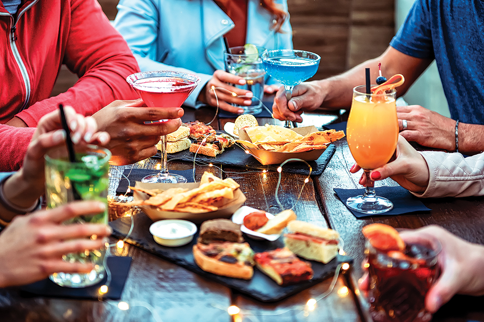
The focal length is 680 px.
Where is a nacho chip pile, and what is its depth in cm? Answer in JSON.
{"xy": [192, 197], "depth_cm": 91.4}
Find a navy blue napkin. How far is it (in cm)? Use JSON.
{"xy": [86, 292], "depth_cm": 76.9}
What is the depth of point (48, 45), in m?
1.369
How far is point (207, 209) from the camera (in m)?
0.896
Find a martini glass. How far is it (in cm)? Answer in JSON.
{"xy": [163, 97], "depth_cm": 104.1}
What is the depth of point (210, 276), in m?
0.797
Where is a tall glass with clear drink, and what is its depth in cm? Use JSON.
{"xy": [79, 188], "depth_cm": 75.9}
